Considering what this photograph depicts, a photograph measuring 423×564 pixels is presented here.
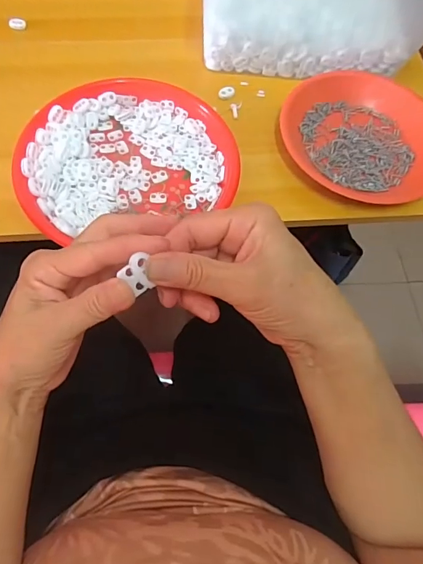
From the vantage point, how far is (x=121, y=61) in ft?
1.84

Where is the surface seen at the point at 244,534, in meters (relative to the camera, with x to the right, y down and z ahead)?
(0.021, 0.169, 0.296)

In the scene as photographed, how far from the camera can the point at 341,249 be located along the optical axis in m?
0.80

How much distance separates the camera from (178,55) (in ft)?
1.86

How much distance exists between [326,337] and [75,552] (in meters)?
0.23

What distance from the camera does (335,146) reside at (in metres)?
0.51

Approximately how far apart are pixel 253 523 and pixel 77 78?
54.4 cm

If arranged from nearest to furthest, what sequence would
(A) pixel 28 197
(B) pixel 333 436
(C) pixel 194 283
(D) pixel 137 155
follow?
(C) pixel 194 283, (B) pixel 333 436, (A) pixel 28 197, (D) pixel 137 155

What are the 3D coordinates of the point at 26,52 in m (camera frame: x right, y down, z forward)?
(-0.248, -0.307, 0.526)

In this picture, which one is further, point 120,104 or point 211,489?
point 120,104

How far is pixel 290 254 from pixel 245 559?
19.8cm

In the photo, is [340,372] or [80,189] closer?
[340,372]

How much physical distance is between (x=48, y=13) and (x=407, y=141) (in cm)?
51.3

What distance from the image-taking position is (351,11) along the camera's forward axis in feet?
1.76

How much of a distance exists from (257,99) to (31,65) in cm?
30.1

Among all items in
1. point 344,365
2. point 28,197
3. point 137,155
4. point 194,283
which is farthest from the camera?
point 137,155

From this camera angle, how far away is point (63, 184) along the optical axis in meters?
0.44

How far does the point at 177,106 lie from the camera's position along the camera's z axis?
0.50 metres

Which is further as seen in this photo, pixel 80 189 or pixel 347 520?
pixel 80 189

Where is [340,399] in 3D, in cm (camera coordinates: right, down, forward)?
(8.1, 7.4, 28.3)

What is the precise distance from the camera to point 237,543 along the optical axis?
0.29 m

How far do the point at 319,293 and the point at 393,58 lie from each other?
0.43 m

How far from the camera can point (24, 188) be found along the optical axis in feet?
1.38
